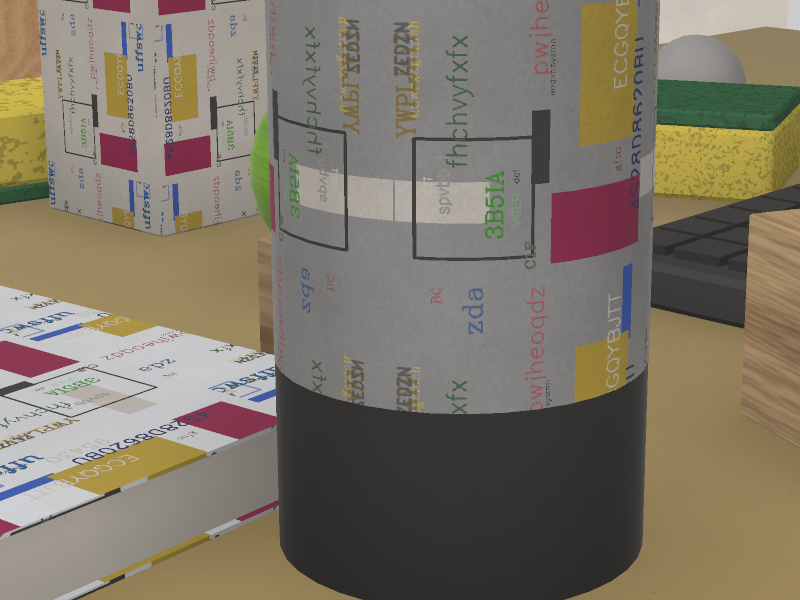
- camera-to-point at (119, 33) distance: 24.8 in
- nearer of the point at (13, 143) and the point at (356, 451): The point at (356, 451)
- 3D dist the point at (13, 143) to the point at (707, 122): 9.9 in
